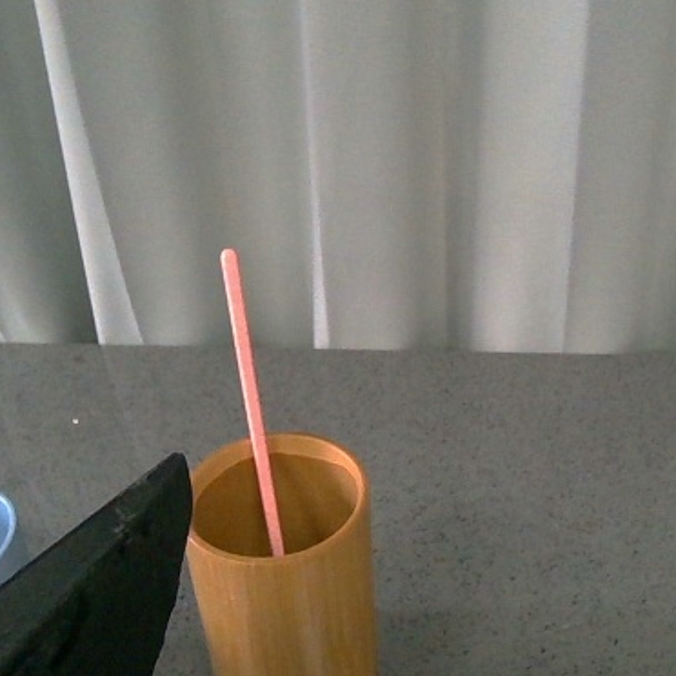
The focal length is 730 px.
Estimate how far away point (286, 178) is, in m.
0.614
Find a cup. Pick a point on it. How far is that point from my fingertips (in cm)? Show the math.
Where the fingertips would meet: pixel (471, 475), depth ~ 10.0 cm
Cup: pixel (288, 620), depth ~ 29.3 cm
Ahead = object depth - fingertip depth = 29.3 - 10.0 = 19.3 cm
Right of the fingertips ~ -5.9 cm
Down from the fingertips ~ 10.3 cm
Distance = sqrt(ahead**2 + right**2 + down**2) = sqrt(19.3**2 + (-5.9)**2 + 10.3**2) = 22.7 cm
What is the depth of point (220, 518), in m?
0.334
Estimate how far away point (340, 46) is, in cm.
51.8
